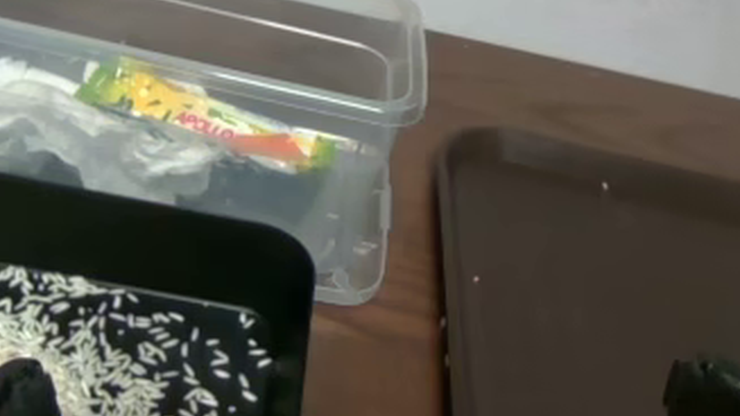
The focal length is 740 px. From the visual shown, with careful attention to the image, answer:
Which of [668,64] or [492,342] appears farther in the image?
[668,64]

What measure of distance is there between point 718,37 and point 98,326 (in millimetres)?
545

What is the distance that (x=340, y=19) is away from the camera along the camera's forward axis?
1.267 feet

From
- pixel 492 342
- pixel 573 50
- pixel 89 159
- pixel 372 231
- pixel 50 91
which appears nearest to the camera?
pixel 50 91

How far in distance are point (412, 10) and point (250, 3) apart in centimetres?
9.1

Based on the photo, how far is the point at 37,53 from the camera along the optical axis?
273mm

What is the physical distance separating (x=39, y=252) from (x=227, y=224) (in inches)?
3.18

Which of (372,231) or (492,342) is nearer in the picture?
(492,342)

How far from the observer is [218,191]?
31.5 centimetres

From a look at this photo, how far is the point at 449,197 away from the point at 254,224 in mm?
145

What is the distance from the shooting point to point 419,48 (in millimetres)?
335

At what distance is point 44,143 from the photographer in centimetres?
30.4

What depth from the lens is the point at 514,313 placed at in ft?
1.188

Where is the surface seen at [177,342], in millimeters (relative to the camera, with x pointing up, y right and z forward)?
(-53, -77, 299)

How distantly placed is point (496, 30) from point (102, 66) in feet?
1.331

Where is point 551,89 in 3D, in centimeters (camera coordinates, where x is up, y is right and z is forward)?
(9.4, 14.2, 57.3)

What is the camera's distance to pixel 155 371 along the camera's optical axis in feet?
0.940

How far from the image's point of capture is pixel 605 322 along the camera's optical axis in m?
0.372

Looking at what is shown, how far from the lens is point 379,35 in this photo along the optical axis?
15.13 inches

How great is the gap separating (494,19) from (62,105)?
40.3cm

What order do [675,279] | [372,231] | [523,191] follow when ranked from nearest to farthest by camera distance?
[372,231]
[675,279]
[523,191]

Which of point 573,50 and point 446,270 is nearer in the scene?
point 446,270

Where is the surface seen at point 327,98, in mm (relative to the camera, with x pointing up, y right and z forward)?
(42, -16, 277)
